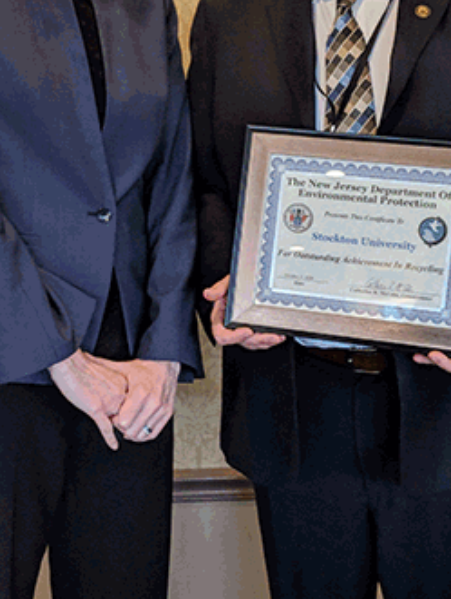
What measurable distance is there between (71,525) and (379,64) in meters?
0.86

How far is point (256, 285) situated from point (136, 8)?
477 mm

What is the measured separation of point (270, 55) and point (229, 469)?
938 millimetres

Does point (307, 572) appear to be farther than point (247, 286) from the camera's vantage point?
Yes

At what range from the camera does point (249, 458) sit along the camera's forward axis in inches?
62.3

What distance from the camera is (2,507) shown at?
1.43m

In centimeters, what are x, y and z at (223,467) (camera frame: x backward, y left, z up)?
(-209, 0, -36)

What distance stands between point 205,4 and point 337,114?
0.33m

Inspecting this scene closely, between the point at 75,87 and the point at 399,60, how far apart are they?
1.57 ft

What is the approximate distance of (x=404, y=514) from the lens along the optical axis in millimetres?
1559

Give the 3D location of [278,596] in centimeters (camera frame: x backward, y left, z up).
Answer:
(-169, -9, -50)

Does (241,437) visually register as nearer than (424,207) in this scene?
No

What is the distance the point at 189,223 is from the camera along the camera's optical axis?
5.03 ft

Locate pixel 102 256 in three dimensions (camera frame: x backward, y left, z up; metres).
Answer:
(-1.41, 0.18, 0.06)

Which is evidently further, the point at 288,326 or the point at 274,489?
the point at 274,489

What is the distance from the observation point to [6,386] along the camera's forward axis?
1.41 m

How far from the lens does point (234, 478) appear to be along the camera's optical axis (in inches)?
82.2

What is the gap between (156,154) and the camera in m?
1.52

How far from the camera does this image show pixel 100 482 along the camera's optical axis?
1517mm

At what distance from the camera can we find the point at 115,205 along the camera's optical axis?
1.42 meters

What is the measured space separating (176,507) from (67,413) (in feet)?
2.37
